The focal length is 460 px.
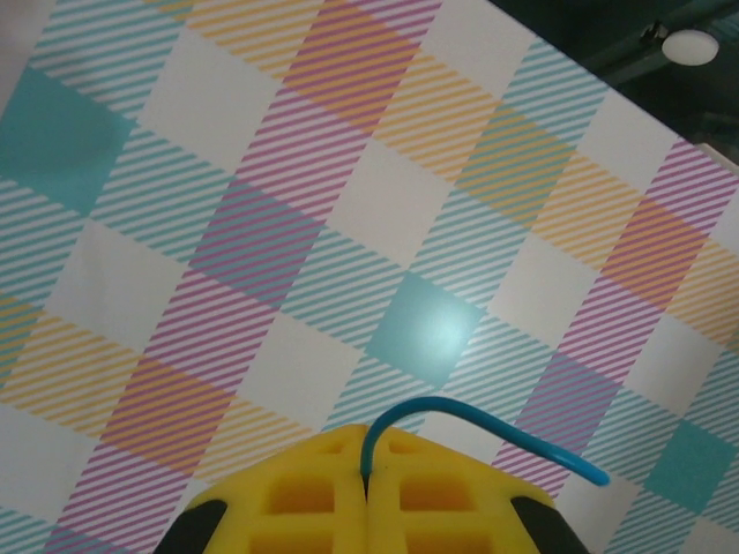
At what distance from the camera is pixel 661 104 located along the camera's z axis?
2677 millimetres

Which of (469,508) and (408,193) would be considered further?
(408,193)

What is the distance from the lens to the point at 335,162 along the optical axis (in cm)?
39.6

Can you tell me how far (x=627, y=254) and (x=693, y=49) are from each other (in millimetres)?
2545

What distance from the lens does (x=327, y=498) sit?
2.89 inches

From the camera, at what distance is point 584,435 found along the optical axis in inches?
18.55

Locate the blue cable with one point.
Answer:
(462, 413)

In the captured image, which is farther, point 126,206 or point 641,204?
point 641,204

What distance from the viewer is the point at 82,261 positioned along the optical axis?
375 millimetres

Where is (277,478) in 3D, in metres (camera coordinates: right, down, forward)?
(-0.013, 0.031, 0.071)

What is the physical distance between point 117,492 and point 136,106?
338 millimetres

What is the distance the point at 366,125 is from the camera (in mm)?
395

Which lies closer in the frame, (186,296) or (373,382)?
(186,296)

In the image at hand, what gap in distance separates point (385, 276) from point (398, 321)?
45 mm

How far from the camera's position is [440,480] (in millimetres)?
71

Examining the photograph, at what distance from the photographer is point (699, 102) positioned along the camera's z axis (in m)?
2.626

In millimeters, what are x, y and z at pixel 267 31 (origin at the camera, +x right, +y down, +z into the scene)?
(-79, -204, 372)

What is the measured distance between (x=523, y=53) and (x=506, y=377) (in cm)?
30.4
